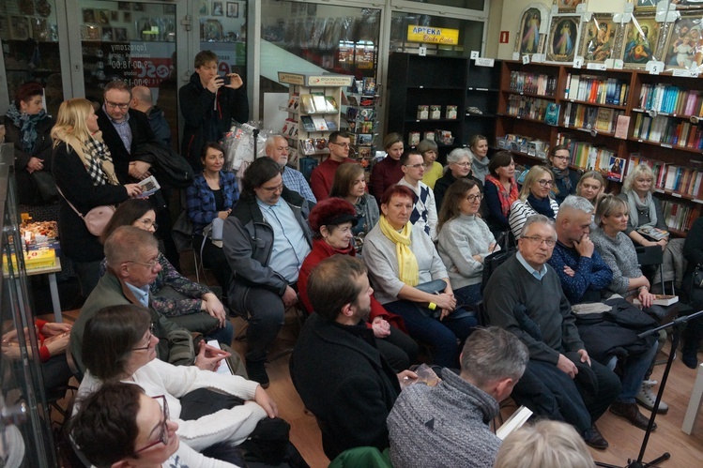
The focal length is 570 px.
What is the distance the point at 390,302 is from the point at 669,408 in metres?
1.95

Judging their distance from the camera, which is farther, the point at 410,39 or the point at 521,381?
the point at 410,39

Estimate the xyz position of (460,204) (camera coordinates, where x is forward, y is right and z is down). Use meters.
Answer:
(4.00, 0.76, -0.20)

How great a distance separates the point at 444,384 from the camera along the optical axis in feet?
6.38

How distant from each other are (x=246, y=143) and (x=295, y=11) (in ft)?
7.10

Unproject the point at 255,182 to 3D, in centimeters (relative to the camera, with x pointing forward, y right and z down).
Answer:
(375, -63, -34)

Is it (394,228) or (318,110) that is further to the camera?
(318,110)

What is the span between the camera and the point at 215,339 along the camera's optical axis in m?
3.33

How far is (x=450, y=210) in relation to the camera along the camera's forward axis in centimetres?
406

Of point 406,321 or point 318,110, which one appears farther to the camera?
point 318,110

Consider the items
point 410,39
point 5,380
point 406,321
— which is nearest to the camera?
point 5,380

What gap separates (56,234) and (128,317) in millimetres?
2387

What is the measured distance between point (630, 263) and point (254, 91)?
4448 mm

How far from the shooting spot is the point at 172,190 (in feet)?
19.3

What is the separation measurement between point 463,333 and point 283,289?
119 centimetres

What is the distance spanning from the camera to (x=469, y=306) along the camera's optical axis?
3.81 m

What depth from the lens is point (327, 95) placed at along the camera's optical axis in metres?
6.09

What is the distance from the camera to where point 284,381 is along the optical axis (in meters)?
3.72

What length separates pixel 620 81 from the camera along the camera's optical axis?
21.7ft

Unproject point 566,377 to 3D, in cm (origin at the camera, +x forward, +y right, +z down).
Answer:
(300, 113, 76)

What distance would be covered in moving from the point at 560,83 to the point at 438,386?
619 centimetres

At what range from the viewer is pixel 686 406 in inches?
147

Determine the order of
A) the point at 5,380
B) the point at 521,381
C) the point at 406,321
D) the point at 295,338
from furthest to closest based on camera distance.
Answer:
1. the point at 295,338
2. the point at 406,321
3. the point at 521,381
4. the point at 5,380
